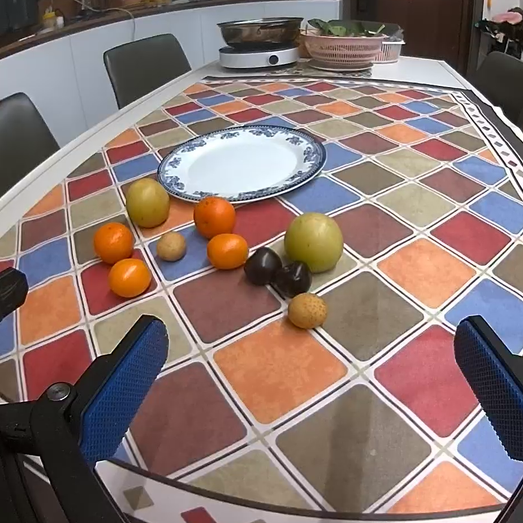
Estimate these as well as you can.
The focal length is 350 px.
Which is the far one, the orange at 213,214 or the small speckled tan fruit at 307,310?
The orange
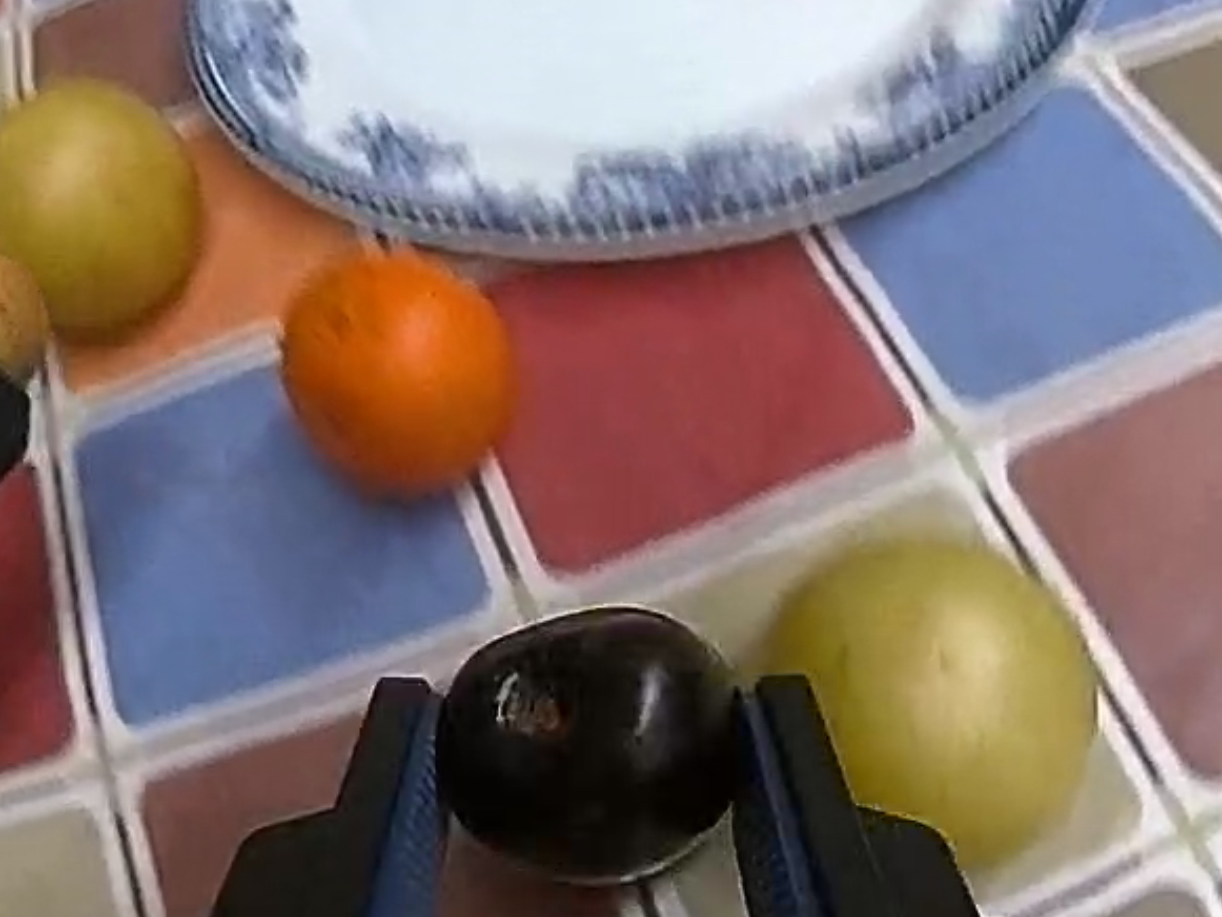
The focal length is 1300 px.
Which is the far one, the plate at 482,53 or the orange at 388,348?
The plate
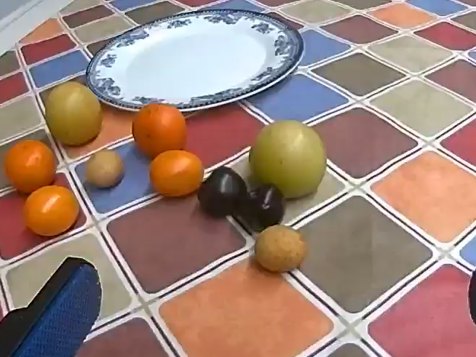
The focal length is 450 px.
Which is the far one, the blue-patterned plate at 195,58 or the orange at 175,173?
The blue-patterned plate
